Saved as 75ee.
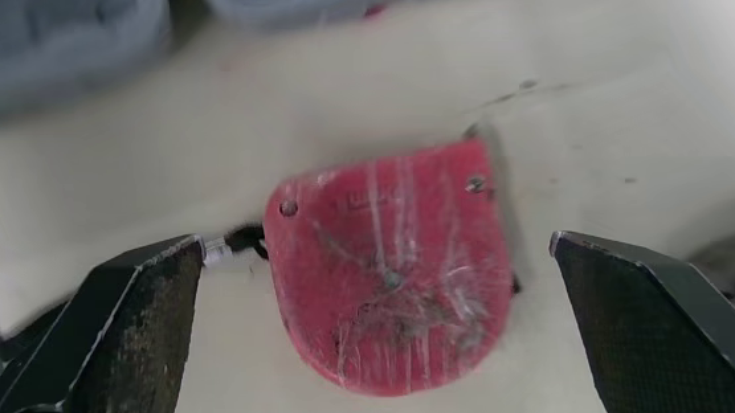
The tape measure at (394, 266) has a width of 52 millimetres.
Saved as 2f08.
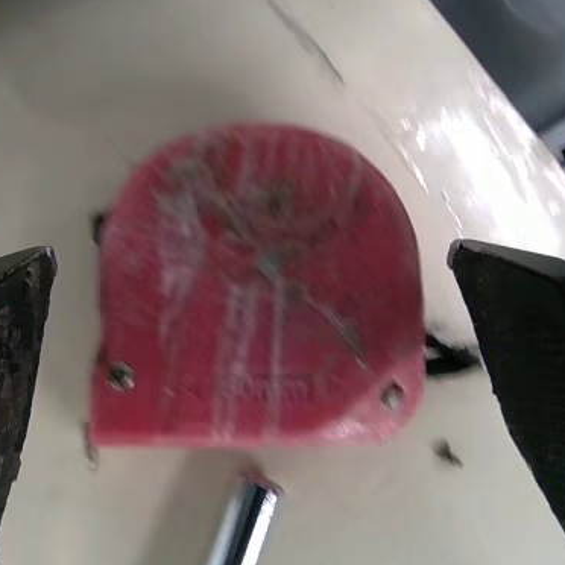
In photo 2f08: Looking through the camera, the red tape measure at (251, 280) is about 95 millimetres away.
